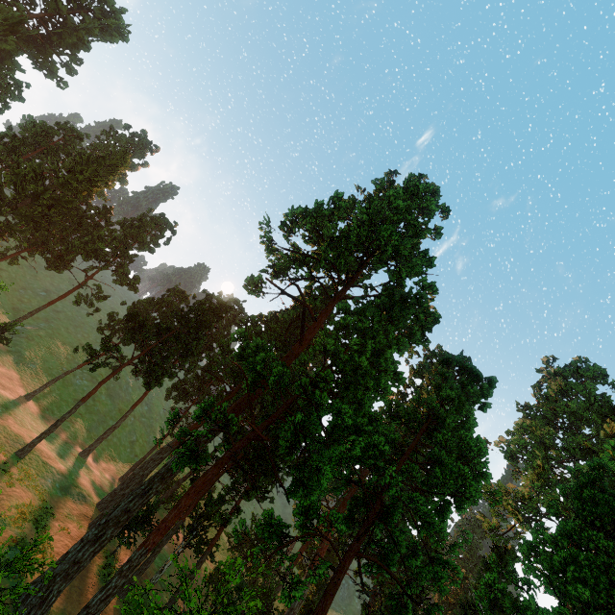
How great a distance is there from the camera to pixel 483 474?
60.6 ft

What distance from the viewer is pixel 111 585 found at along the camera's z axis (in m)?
12.9

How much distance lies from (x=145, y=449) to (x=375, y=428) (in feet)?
182

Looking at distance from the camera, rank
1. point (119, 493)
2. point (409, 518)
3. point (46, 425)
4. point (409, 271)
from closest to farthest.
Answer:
point (409, 271), point (119, 493), point (409, 518), point (46, 425)

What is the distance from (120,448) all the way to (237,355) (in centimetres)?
4404

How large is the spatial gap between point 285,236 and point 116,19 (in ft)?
268

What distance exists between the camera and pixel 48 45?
196 ft

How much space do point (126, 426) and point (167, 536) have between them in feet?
120

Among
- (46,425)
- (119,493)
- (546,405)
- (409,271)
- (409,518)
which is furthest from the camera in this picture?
(546,405)

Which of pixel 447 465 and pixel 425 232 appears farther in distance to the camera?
pixel 425 232

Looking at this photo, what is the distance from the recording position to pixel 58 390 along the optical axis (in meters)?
47.3

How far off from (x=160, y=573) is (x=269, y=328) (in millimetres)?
26292

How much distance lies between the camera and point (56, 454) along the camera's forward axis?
3309 centimetres

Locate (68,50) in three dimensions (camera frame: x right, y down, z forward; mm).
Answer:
(-50477, -54336, 65000)

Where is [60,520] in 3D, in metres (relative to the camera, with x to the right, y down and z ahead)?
(-21.05, 18.11, 26.16)

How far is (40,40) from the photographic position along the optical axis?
5869 cm

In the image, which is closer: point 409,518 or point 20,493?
point 20,493

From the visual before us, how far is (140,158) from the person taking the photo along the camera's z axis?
64.8 m

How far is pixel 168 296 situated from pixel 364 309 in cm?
3729

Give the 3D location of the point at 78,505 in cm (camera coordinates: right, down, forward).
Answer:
(-2222, 1924, 2981)

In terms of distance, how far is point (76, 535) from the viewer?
26.1 metres

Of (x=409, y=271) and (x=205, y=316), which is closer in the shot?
(x=409, y=271)

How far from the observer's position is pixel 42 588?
17172mm
